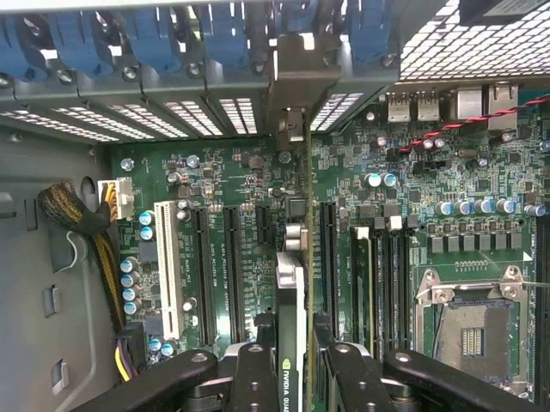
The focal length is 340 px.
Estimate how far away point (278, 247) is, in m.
0.219
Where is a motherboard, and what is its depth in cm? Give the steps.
Position in the image: (424, 235)
Edge pixels: (118, 237), (537, 254)
Apparent size = √((537 - 118)² + (254 - 237)²) = 419 px
Real size ≈ 27.6 cm
Distance from the camera = focal length × real size / apparent size = 340 × 27.6 / 419 = 22.4 cm
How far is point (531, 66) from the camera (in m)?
0.165
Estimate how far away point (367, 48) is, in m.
0.098
